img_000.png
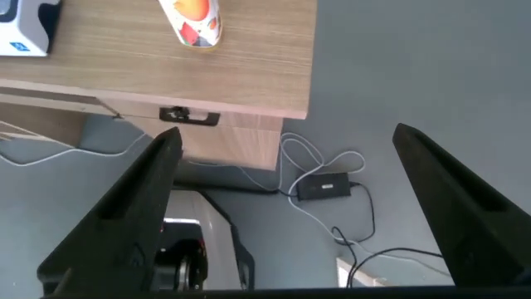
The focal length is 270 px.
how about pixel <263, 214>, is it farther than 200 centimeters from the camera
No
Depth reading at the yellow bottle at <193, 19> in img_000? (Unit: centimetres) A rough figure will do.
32 centimeters
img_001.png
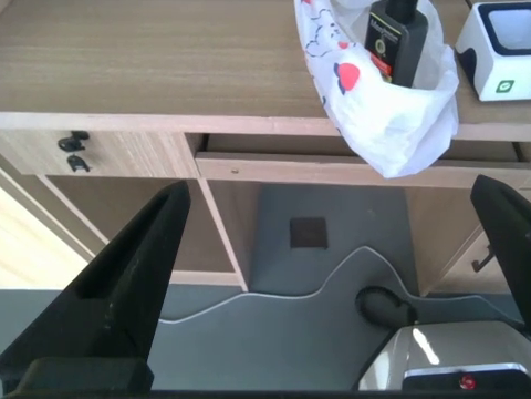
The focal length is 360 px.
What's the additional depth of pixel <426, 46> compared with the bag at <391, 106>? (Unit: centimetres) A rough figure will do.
11 centimeters
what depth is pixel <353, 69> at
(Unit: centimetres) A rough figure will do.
33 centimeters
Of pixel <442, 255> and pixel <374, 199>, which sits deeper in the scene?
Pixel <374, 199>
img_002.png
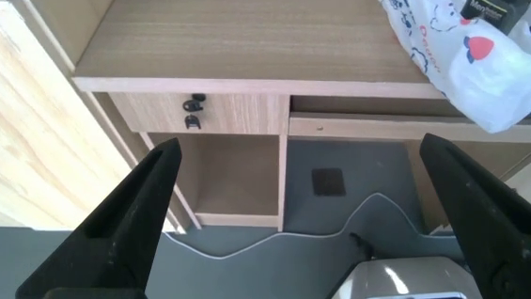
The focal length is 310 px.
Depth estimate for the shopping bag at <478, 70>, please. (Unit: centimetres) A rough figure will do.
34 centimeters
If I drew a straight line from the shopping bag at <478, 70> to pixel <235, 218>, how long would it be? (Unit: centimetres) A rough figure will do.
76 centimeters
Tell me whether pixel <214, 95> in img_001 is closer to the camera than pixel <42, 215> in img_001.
Yes
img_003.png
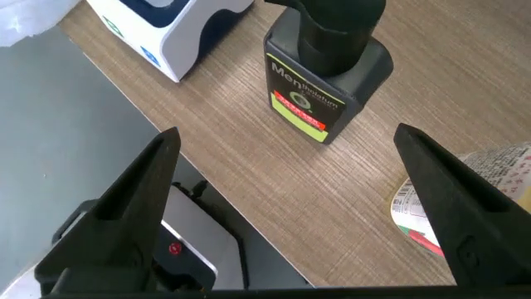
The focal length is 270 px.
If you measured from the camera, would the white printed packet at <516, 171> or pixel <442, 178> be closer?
Pixel <442, 178>
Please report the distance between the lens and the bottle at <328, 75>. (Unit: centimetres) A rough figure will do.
12 centimeters
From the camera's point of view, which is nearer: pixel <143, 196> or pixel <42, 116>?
Pixel <143, 196>
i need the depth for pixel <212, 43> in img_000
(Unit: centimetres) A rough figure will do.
37 centimeters
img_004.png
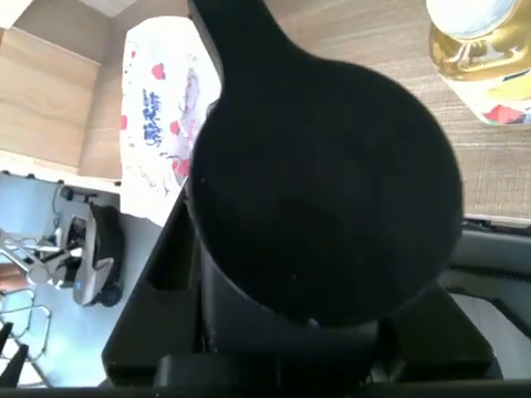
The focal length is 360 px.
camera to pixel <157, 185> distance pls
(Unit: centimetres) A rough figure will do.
63 centimeters
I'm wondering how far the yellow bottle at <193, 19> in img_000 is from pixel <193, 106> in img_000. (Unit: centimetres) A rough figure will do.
12 centimeters
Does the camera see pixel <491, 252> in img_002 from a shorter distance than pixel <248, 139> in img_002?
Yes
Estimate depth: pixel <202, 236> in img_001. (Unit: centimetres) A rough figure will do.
101 centimeters
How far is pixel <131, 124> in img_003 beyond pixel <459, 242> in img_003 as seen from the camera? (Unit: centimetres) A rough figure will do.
94 centimeters
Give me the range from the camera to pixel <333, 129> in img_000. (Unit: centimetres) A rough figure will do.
110 centimeters
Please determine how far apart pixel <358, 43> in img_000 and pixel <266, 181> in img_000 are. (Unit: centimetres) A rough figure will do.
73 centimeters
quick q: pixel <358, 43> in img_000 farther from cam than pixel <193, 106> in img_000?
Yes
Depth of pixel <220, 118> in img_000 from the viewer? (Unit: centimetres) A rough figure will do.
47 centimeters
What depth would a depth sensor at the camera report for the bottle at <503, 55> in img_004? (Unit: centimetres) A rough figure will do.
20 centimeters
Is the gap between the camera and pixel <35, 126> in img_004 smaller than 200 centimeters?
Yes
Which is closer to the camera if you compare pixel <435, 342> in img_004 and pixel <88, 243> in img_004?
Pixel <435, 342> in img_004
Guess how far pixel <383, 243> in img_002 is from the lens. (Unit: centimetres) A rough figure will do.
99 centimeters
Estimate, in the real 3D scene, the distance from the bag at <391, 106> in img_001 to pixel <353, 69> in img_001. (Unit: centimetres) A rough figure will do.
5 centimeters
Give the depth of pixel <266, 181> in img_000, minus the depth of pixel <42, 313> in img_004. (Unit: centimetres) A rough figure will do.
-157 centimeters
